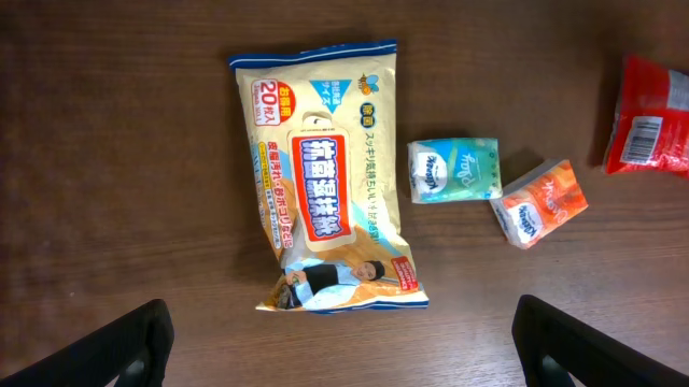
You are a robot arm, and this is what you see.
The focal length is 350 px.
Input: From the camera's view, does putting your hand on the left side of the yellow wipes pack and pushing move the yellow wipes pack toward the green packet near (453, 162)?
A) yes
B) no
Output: A) yes
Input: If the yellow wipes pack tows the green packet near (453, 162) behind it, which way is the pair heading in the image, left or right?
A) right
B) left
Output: B) left
